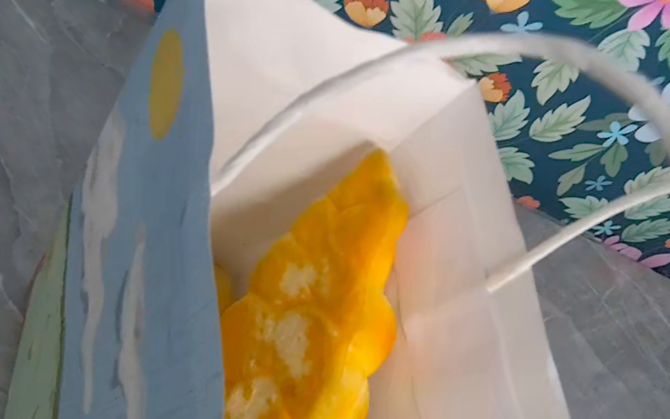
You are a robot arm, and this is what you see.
Locate a golden-orange fake bread with one point.

(306, 332)

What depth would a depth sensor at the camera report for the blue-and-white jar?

not found

